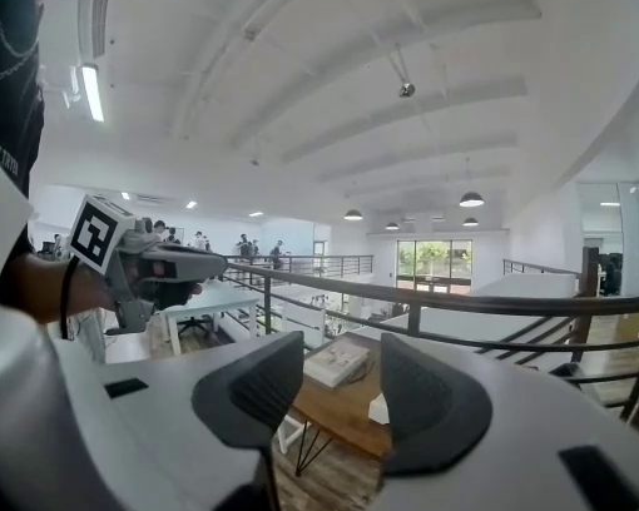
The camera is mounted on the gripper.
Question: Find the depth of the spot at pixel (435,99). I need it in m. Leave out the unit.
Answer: 2.30

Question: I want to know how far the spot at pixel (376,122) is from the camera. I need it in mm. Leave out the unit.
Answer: 3155

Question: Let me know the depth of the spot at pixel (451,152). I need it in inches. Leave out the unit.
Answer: 136

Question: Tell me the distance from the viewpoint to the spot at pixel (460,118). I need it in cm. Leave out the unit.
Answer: 251

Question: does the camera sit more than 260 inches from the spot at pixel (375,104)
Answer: no

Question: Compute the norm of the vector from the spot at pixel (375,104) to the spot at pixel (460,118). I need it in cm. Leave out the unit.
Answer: 173

